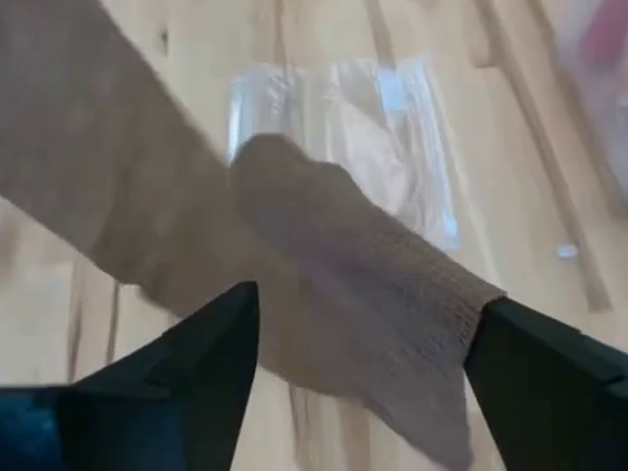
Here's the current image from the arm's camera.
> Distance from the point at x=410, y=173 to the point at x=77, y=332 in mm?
319
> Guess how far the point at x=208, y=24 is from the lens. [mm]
471
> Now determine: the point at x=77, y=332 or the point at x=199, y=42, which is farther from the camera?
point at x=199, y=42
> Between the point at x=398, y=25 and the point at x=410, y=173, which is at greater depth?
point at x=398, y=25
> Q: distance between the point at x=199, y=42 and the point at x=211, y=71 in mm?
45
